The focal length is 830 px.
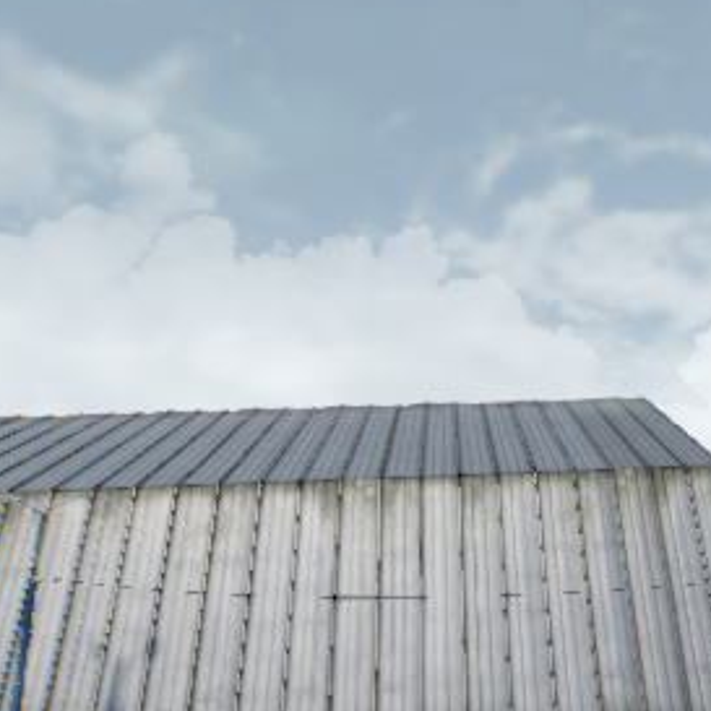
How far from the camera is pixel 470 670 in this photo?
27.2m

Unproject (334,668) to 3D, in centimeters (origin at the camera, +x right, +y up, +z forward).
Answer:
(-41, -1029, 2794)

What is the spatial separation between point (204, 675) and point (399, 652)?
6.23 metres

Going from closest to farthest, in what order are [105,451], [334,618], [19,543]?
1. [334,618]
2. [19,543]
3. [105,451]

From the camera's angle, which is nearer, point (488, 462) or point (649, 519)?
point (649, 519)

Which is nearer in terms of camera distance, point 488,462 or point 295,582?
point 295,582

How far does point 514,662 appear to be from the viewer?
27.2 meters

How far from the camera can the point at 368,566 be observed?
29585mm

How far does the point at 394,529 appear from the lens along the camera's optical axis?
3016cm

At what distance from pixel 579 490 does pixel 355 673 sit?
9.99m

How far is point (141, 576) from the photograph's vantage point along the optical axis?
3047 cm

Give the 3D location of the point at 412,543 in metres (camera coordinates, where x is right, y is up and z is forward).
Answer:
(2.26, -6.78, 29.81)

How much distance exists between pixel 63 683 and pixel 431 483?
13.2 meters

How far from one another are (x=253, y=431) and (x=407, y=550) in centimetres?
1263

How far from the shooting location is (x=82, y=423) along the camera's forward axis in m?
43.9

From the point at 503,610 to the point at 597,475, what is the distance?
619 centimetres

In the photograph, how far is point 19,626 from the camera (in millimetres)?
30077

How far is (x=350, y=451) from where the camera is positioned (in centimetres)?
3489

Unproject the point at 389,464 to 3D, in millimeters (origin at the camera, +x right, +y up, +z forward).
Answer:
(1592, -4409, 32954)

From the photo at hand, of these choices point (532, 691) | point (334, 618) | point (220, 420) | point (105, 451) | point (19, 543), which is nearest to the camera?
point (532, 691)

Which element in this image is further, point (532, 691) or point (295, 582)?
point (295, 582)

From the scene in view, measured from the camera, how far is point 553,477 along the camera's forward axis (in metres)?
30.4

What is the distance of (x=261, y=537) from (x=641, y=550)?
13.5m
